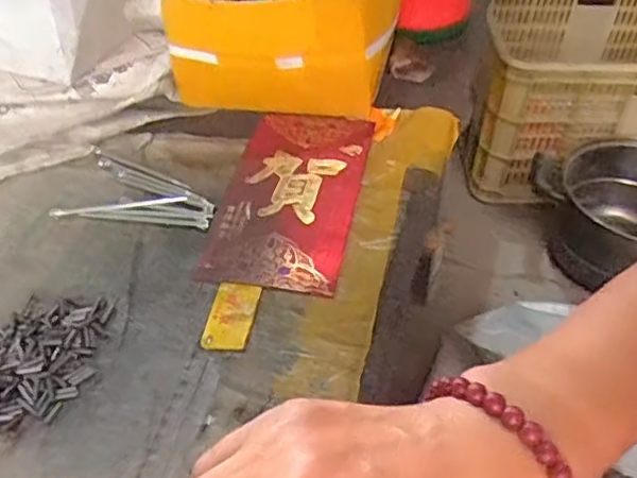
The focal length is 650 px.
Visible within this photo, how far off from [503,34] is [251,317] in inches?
53.70

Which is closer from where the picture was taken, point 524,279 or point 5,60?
point 5,60

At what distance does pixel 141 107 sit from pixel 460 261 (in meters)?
0.787

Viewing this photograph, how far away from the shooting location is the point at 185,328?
360mm

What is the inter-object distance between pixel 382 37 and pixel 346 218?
145 millimetres

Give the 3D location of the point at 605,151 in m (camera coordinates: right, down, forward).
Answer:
(0.516, -0.157, 1.172)

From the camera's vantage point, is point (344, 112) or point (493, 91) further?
point (493, 91)

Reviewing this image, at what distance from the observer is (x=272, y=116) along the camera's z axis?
0.498m

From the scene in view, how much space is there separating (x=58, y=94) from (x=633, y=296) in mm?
450

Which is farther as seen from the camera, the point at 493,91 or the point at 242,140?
the point at 493,91

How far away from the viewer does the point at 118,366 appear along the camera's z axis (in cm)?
34.4

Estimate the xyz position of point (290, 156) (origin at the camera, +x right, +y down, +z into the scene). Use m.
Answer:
(-0.020, -0.058, 0.456)

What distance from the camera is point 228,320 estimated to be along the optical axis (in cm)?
36.3

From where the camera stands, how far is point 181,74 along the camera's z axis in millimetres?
503

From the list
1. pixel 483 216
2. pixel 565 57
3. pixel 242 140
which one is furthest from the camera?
pixel 565 57

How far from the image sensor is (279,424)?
229 millimetres

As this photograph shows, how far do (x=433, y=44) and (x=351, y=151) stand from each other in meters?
0.158

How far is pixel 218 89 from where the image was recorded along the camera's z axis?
50.1 centimetres

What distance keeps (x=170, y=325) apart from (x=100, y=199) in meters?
0.129

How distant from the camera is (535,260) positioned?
3.869ft

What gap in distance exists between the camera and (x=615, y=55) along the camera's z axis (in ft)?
4.800

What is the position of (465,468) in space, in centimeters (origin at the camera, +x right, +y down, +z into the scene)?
(4.9, 7.7, 21.9)

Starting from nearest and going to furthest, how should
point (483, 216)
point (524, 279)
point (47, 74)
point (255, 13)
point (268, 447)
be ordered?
point (268, 447) < point (255, 13) < point (47, 74) < point (524, 279) < point (483, 216)
